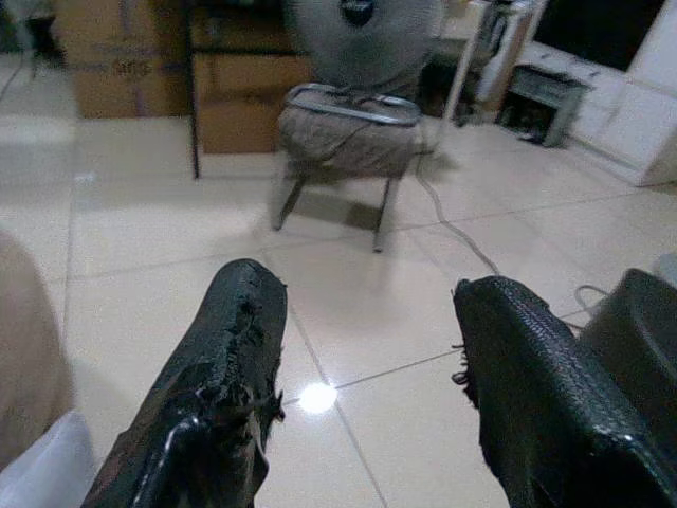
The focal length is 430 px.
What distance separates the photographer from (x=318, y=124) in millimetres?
1209

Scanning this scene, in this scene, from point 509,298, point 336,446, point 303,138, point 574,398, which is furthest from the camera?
point 303,138

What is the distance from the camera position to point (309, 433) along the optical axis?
3.028 ft

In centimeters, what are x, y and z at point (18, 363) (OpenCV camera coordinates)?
(-43.0, 15.2, 58.4)

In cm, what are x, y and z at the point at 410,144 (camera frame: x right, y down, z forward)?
(20.7, -29.7, 120.4)

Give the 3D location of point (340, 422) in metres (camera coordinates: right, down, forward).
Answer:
(0.007, 0.378, 0.949)

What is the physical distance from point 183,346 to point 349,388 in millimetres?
999

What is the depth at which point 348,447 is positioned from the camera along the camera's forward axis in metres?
0.911

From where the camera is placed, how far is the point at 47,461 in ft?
1.526

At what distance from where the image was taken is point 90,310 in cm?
107.9

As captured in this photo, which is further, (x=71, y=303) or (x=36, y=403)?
(x=71, y=303)

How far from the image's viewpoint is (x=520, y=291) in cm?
8.4

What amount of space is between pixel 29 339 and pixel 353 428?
25.01 inches

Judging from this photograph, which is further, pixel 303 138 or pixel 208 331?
pixel 303 138

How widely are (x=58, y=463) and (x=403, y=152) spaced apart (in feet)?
3.317

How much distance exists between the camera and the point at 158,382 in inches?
2.43

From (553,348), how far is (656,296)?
1.145 meters

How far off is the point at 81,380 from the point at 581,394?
1.080 meters

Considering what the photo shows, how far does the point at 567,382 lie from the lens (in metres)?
0.061

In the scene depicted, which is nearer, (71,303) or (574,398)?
(574,398)

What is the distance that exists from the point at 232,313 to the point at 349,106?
1334mm

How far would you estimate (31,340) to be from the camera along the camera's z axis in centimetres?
62.5

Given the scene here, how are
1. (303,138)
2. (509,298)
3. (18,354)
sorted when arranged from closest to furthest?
(509,298)
(18,354)
(303,138)
